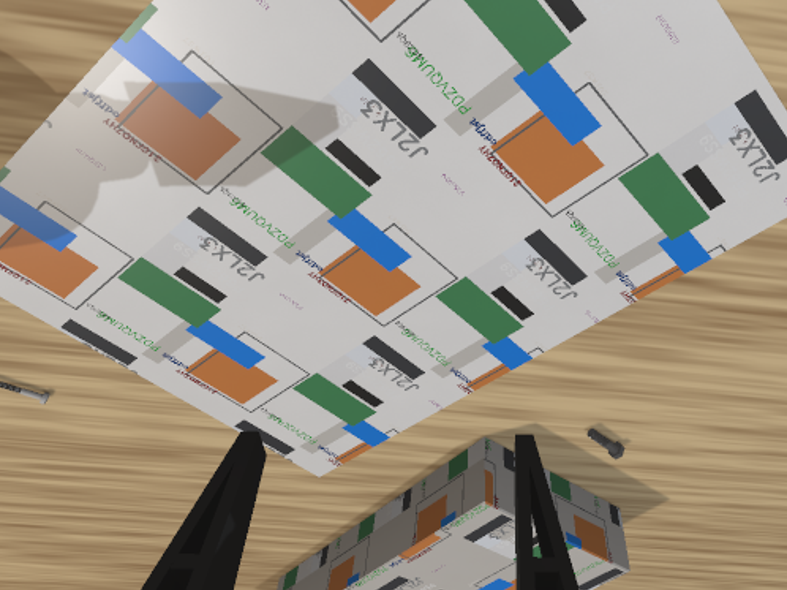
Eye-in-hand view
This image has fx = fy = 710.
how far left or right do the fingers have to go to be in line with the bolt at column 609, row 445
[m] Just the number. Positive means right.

0.080

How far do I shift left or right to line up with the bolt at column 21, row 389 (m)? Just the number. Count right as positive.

-0.205

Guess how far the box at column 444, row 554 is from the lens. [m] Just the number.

0.370

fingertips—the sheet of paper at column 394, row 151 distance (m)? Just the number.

0.144

